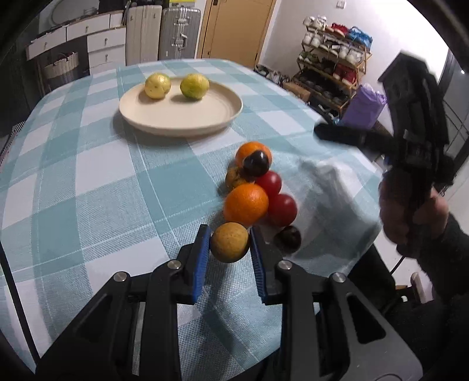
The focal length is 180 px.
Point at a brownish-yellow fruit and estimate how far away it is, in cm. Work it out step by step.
Location: (229, 245)
Opposite edges: (229, 222), (229, 263)
Apparent size = 263 - 222 = 41 px
Real size ≈ 2.7 cm
Distance from the camera = focal length * real size / apparent size = 180 * 2.7 / 41 = 11.9 cm
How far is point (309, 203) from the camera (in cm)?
20.1
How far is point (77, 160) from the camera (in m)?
0.17
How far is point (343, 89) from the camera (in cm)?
128.8
